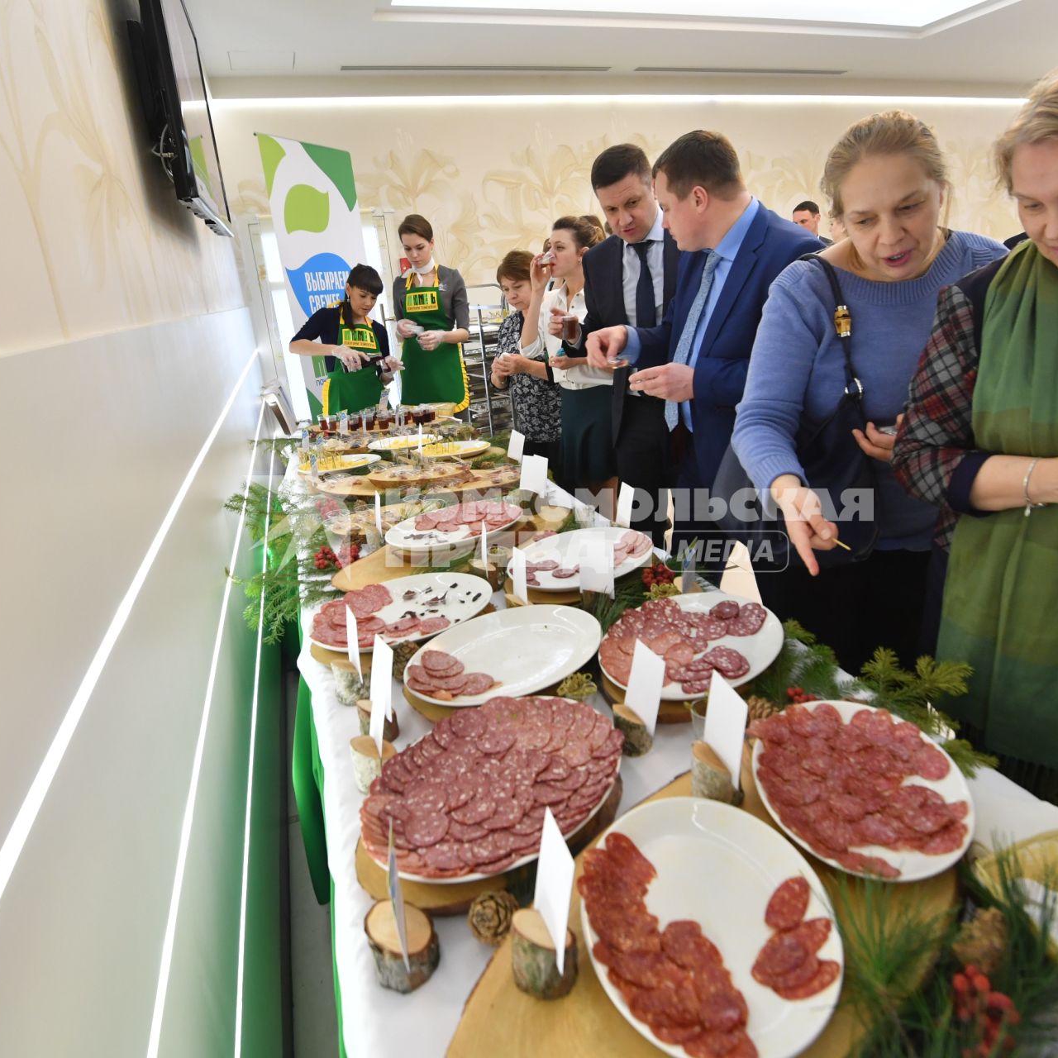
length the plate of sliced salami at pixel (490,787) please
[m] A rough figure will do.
0.30 m.

